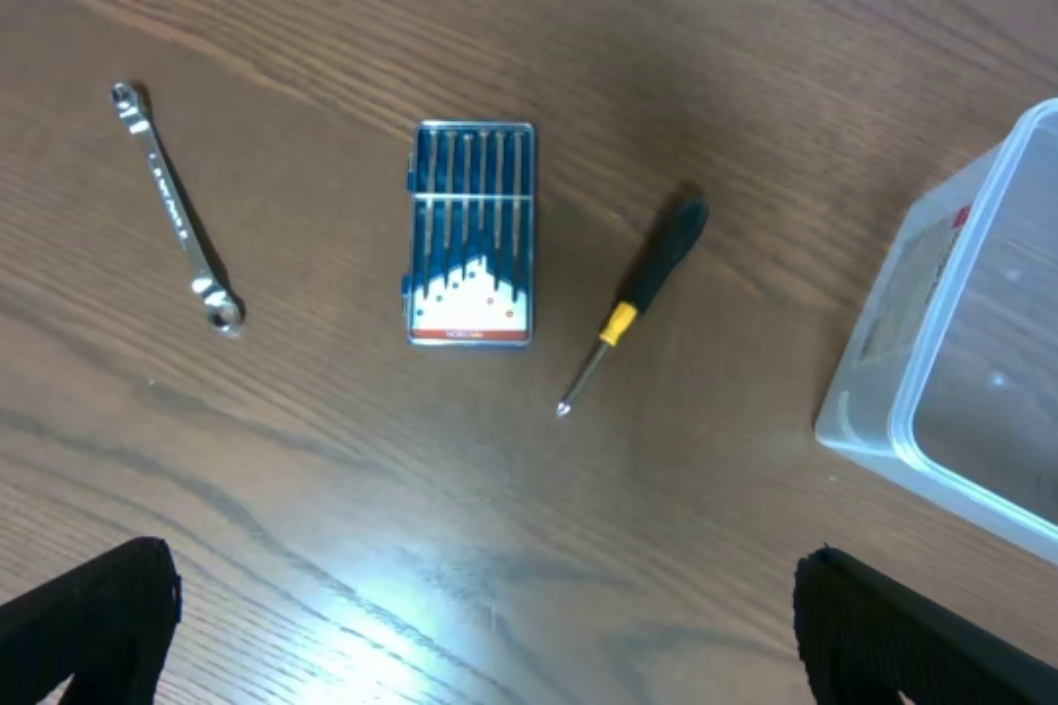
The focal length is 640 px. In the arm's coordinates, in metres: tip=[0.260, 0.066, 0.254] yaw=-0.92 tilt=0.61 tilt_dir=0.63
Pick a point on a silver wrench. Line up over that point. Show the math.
Silver wrench: pixel (224, 314)
Going straight down, the gripper lands at: (480, 486)
Gap right in the image ≈ -0.149 m
Gap up in the image ≈ 0.097 m
Image right, in the arm's axes = (cos(yaw), sin(yaw)) = (cos(-0.92), sin(-0.92)) = (0.606, -0.796)
Image up, in the arm's axes = (-sin(yaw), cos(yaw)) = (0.796, 0.606)
Move = gap right × image right + gap up × image up = -0.149 × (0.606, -0.796) + 0.097 × (0.796, 0.606) = (-0.013, 0.177) m
New position = tip + move = (0.260, 0.066) + (-0.013, 0.177) = (0.247, 0.243) m
Distance to move = √((-0.013)² + 0.177²) = 0.177 m
Lined up before the move (within 0.02 m)? 0.177 ≥ 0.02, so no
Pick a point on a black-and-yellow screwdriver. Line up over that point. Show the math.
Black-and-yellow screwdriver: pixel (669, 247)
Going straight down, the gripper lands at: (480, 486)
Gap right in the image ≈ 0.110 m
Gap up in the image ≈ 0.138 m
Image right, in the arm's axes = (cos(yaw), sin(yaw)) = (cos(-0.92), sin(-0.92)) = (0.606, -0.796)
Image up, in the arm's axes = (-sin(yaw), cos(yaw)) = (0.796, 0.606)
Move = gap right × image right + gap up × image up = 0.110 × (0.606, -0.796) + 0.138 × (0.796, 0.606) = (0.177, -0.004) m
New position = tip + move = (0.260, 0.066) + (0.177, -0.004) = (0.437, 0.062) m
Distance to move = √(0.177² + (-0.004)²) = 0.177 m
Lined up before the move (within 0.02 m)? 0.177 ≥ 0.02, so no
